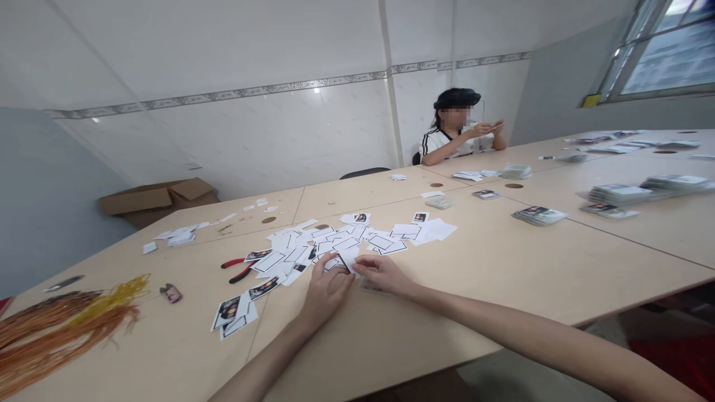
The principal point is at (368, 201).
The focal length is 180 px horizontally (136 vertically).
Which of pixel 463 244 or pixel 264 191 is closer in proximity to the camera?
pixel 463 244

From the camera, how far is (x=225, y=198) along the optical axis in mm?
2070

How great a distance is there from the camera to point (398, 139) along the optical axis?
2061 mm

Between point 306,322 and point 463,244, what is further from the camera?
point 463,244

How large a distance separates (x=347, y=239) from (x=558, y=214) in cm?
54.3

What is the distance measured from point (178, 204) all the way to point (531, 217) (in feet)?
8.076

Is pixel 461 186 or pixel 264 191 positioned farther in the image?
pixel 264 191

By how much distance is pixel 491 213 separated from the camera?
1.649 ft

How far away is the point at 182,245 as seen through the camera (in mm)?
617

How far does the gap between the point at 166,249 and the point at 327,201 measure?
58.2 centimetres

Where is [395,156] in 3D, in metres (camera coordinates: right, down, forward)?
(0.336, -0.732, 2.182)

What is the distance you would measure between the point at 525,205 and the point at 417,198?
0.323 metres

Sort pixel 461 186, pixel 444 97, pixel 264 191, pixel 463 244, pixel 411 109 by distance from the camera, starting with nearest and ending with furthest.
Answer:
pixel 463 244 → pixel 461 186 → pixel 444 97 → pixel 411 109 → pixel 264 191

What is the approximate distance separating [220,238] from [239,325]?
0.452 m

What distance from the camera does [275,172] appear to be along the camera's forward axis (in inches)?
74.74

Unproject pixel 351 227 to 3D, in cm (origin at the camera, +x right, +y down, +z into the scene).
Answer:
(-5.3, 10.7, 53.3)

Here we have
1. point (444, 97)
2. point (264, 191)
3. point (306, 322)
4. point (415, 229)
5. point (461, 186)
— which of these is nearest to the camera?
point (306, 322)

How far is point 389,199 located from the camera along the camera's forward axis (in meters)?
0.710

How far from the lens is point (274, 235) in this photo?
0.562 metres

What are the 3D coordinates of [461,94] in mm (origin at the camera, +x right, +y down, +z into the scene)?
(496, -750, 941)

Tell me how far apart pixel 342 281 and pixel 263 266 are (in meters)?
0.257

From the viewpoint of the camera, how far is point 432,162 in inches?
43.45

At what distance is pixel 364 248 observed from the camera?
0.440 meters
